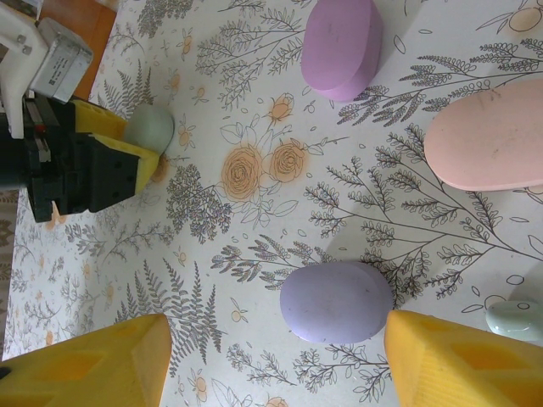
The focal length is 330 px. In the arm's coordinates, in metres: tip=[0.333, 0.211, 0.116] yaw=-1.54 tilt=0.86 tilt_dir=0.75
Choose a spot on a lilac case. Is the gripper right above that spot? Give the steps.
Lilac case: at (337, 301)
Going straight down, the gripper lands at: (379, 299)
Gap right in the picture ≈ -0.019 m
Gap up in the picture ≈ -0.001 m
Picture right, in the arm's axes = (cos(yaw), sin(yaw)) = (cos(-1.54), sin(-1.54)) = (0.031, -1.000)
Picture up, in the arm's axes = (-sin(yaw), cos(yaw)) = (1.000, 0.031)
Move = gap right · picture right + gap up · picture up = -0.019 · (0.031, -1.000) + (-0.001) · (1.000, 0.031) = (-0.002, 0.019) m
Goal = tip + move = (0.333, 0.211) + (-0.002, 0.019) = (0.331, 0.230) m
Length of the move = √((-0.002)² + 0.019²) = 0.019 m
Lined up (within 0.02 m)? 0.019 < 0.02, so yes
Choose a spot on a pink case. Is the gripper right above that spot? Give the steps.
Pink case: at (488, 136)
Going straight down, the gripper lands at: (379, 299)
Gap right in the picture ≈ 0.052 m
Gap up in the picture ≈ 0.065 m
Picture right, in the arm's axes = (cos(yaw), sin(yaw)) = (cos(-1.54), sin(-1.54)) = (0.031, -1.000)
Picture up, in the arm's axes = (-sin(yaw), cos(yaw)) = (1.000, 0.031)
Move = gap right · picture right + gap up · picture up = 0.052 · (0.031, -1.000) + 0.065 · (1.000, 0.031) = (0.067, -0.050) m
Goal = tip + move = (0.333, 0.211) + (0.067, -0.050) = (0.400, 0.161) m
Length of the move = √(0.067² + (-0.050)²) = 0.084 m
Lined up (within 0.02 m)? 0.084 ≥ 0.02, so no
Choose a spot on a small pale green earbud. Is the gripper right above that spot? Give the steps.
Small pale green earbud: at (516, 318)
Going straight down, the gripper lands at: (379, 299)
Gap right in the picture ≈ 0.052 m
Gap up in the picture ≈ -0.008 m
Picture right, in the arm's axes = (cos(yaw), sin(yaw)) = (cos(-1.54), sin(-1.54)) = (0.031, -1.000)
Picture up, in the arm's axes = (-sin(yaw), cos(yaw)) = (1.000, 0.031)
Move = gap right · picture right + gap up · picture up = 0.052 · (0.031, -1.000) + (-0.008) · (1.000, 0.031) = (-0.006, -0.052) m
Goal = tip + move = (0.333, 0.211) + (-0.006, -0.052) = (0.327, 0.159) m
Length of the move = √((-0.006)² + (-0.052)²) = 0.052 m
Lined up (within 0.02 m)? 0.052 ≥ 0.02, so no
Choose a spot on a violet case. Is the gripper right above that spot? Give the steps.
Violet case: at (342, 44)
Going straight down, the gripper lands at: (379, 299)
Gap right in the picture ≈ -0.007 m
Gap up in the picture ≈ 0.131 m
Picture right, in the arm's axes = (cos(yaw), sin(yaw)) = (cos(-1.54), sin(-1.54)) = (0.031, -1.000)
Picture up, in the arm's axes = (-sin(yaw), cos(yaw)) = (1.000, 0.031)
Move = gap right · picture right + gap up · picture up = -0.007 · (0.031, -1.000) + 0.131 · (1.000, 0.031) = (0.131, 0.011) m
Goal = tip + move = (0.333, 0.211) + (0.131, 0.011) = (0.464, 0.222) m
Length of the move = √(0.131² + 0.011²) = 0.131 m
Lined up (within 0.02 m)? 0.131 ≥ 0.02, so no
